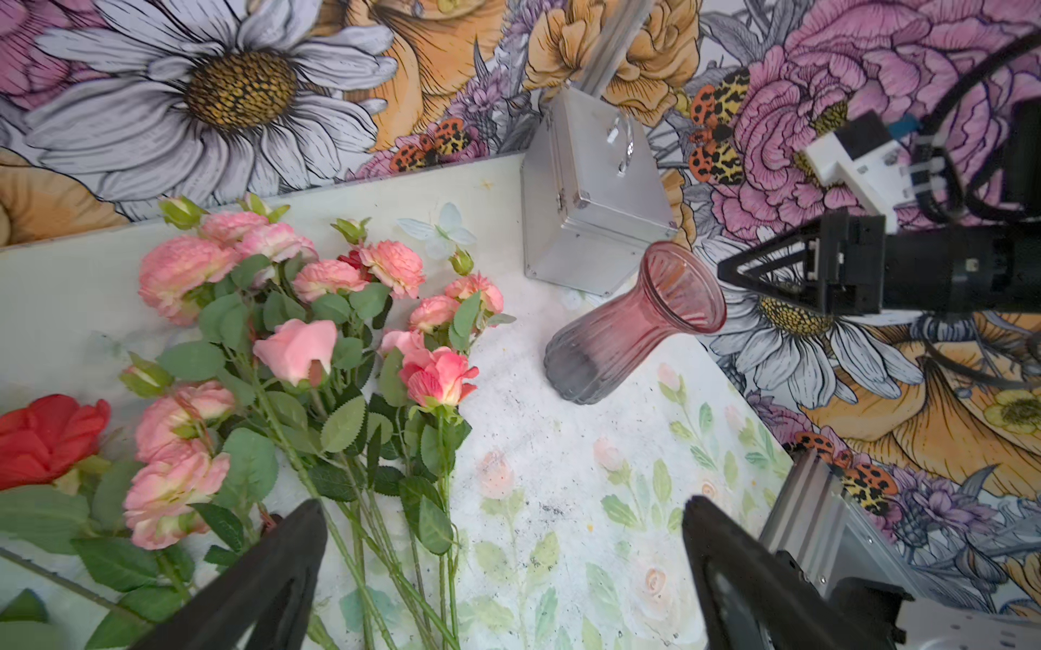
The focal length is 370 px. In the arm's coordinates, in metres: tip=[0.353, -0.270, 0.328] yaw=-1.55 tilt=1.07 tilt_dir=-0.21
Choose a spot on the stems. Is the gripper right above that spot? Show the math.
Stems: pixel (392, 566)
Going straight down, the gripper lands at: (389, 547)
Gap right in the image ≈ 0.004 m
Gap up in the image ≈ -0.013 m
Image right, in the arm's axes = (cos(yaw), sin(yaw)) = (cos(-1.55), sin(-1.55)) = (0.021, -1.000)
Image up, in the arm's axes = (-sin(yaw), cos(yaw)) = (1.000, 0.021)
Move = gap right × image right + gap up × image up = 0.004 × (0.021, -1.000) + (-0.013) × (1.000, 0.021) = (-0.013, -0.004) m
Target = tip + move = (0.353, -0.270) + (-0.013, -0.004) = (0.340, -0.274) m
Length of the move = √((-0.013)² + (-0.004)²) = 0.014 m
Lined up (within 0.02 m)? 0.014 < 0.02, so yes
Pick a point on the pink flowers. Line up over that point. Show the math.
Pink flowers: pixel (294, 350)
Going straight down, the gripper lands at: (389, 547)
Gap right in the image ≈ -0.105 m
Gap up in the image ≈ 0.132 m
Image right, in the arm's axes = (cos(yaw), sin(yaw)) = (cos(-1.55), sin(-1.55)) = (0.021, -1.000)
Image up, in the arm's axes = (-sin(yaw), cos(yaw)) = (1.000, 0.021)
Move = gap right × image right + gap up × image up = -0.105 × (0.021, -1.000) + 0.132 × (1.000, 0.021) = (0.130, 0.108) m
Target = tip + move = (0.353, -0.270) + (0.130, 0.108) = (0.483, -0.162) m
Length of the move = √(0.130² + 0.108²) = 0.169 m
Lined up already (within 0.02 m)? 0.169 ≥ 0.02, so no
